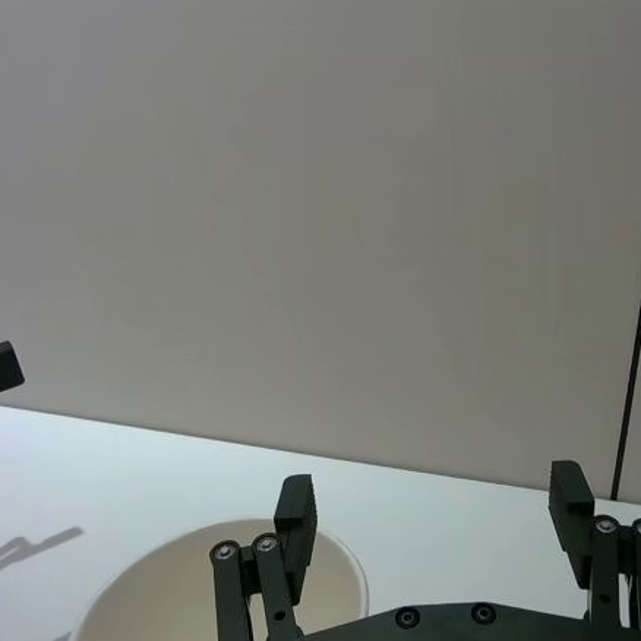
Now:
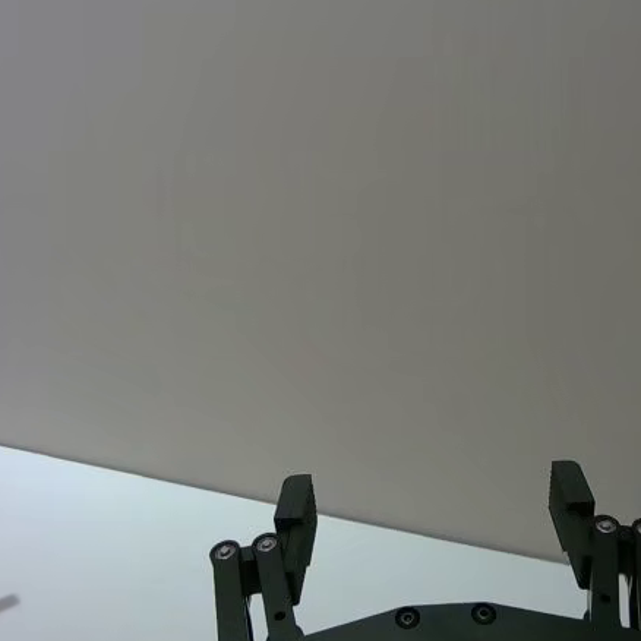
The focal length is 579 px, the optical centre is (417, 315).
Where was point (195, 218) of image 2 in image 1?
[226, 196]
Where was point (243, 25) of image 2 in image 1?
[275, 26]
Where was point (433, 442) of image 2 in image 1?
[438, 389]
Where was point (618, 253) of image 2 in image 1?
[595, 220]
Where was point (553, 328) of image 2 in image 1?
[542, 285]
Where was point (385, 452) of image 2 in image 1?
[395, 401]
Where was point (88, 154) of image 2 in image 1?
[126, 139]
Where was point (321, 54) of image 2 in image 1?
[343, 52]
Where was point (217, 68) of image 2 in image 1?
[250, 62]
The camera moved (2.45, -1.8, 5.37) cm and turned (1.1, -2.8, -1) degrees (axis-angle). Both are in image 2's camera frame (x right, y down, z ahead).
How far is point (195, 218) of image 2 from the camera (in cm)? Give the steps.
Same point in image 1: (226, 196)
Lens distortion: small
Corrected for the turn = (226, 196) rotated by (-1.1, 2.8, 1) degrees = (260, 206)
Parallax in x = 260 − 195 = 65 px
Pixels from centre = 260 − 417 = -157 px
Depth = (focal length × move right − pixels from centre × move ahead) / parallax = (579 × 2.45 − (-157) × 5.37) / 65 = (1418.55 − (-843.09)) / 65 = 2261.64 / 65 = 34.8 cm
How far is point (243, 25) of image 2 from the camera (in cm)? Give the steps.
Same point in image 1: (275, 26)
Lens distortion: small
Corrected for the turn = (275, 26) rotated by (-1.1, 2.8, 1) degrees = (311, 41)
Parallax in x = 311 − 243 = 68 px
Pixels from centre = 311 − 417 = -106 px
Depth = (focal length × move right − pixels from centre × move ahead) / parallax = (579 × 2.45 − (-106) × 5.37) / 68 = (1418.55 − (-569.22)) / 68 = 1987.77 / 68 = 29.2 cm
